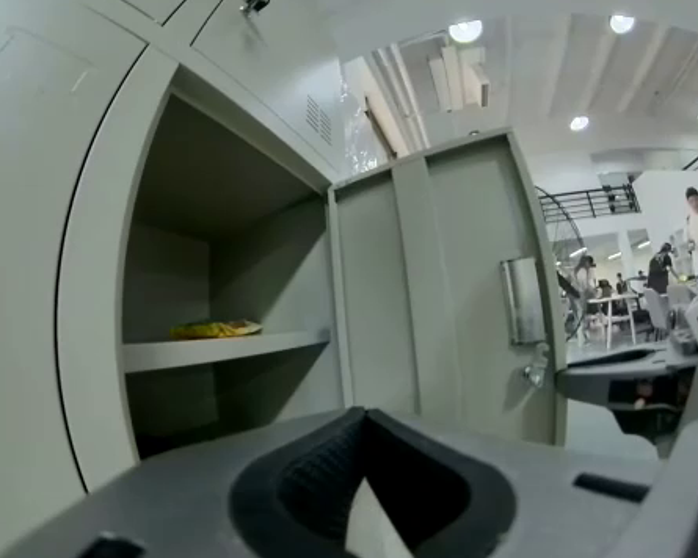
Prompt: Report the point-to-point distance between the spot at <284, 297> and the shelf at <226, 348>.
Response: about 8.3 inches

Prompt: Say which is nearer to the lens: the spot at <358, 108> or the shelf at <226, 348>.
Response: the shelf at <226, 348>

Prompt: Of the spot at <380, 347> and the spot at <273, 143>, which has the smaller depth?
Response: the spot at <273, 143>

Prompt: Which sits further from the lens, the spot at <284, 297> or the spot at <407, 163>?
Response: the spot at <284, 297>

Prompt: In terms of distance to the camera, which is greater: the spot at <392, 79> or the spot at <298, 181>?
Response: the spot at <392, 79>

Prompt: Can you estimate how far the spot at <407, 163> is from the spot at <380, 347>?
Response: about 9.4 inches

